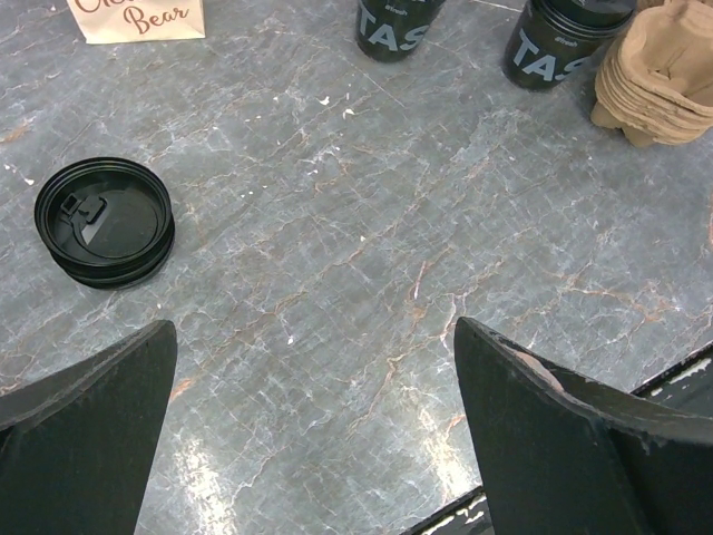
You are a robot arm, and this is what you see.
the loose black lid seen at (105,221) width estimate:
9.1 cm.
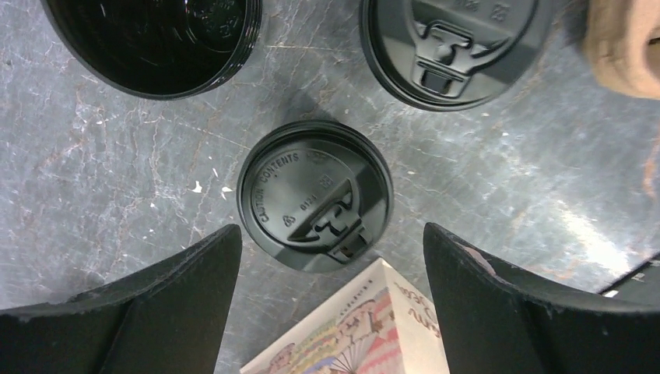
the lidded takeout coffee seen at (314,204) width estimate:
8.5 cm.
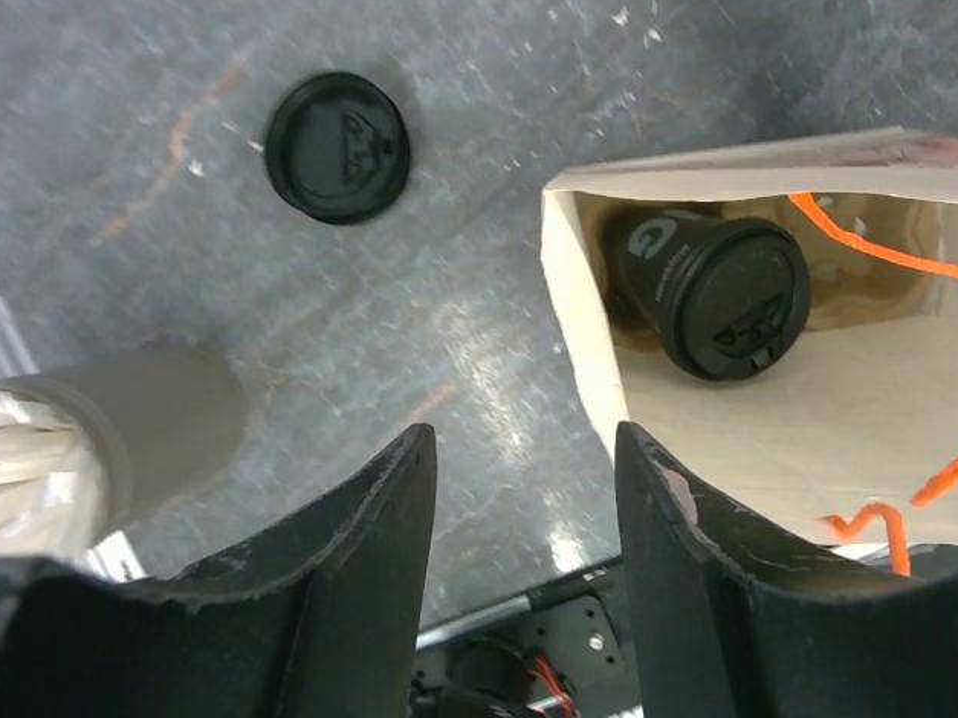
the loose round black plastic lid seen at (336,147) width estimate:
9.5 cm.
